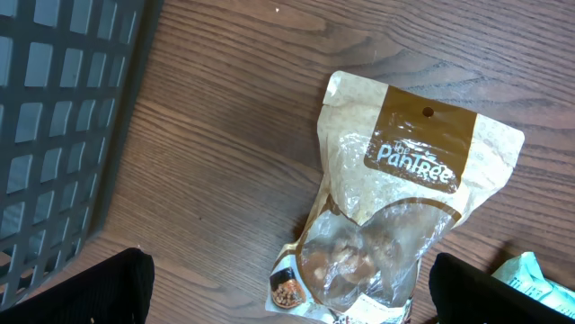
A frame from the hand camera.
Prompt: how far should the hand go to the side and up or down to be in front of the teal packet located at (519, 274)
In cm, please. Answer in a sentence.
Response: To point right at the teal packet located at (519, 274), I need to shift 18.0 centimeters right and 10.5 centimeters down.

Prompt: How far away does the teal packet located at (519, 274) sit from the point where this was shot? In cm, please. Answer in a sentence.
Response: The camera sees the teal packet located at (519, 274) at a depth of 22.5 centimeters.

